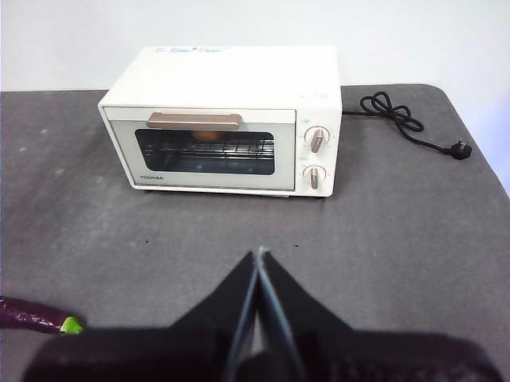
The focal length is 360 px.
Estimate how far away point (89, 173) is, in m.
0.727
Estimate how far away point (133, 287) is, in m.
0.536
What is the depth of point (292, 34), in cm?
87.0
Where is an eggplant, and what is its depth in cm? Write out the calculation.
Pixel: (18, 313)
Edges: (39, 331), (42, 304)
Size in pixels = √((42 − 39)² + (331 − 304)²) = 27 px
True size ≈ 3.4 cm
Depth = focal length × true size ÷ size in pixels = 360 × 3.4 ÷ 27 = 45.3 cm
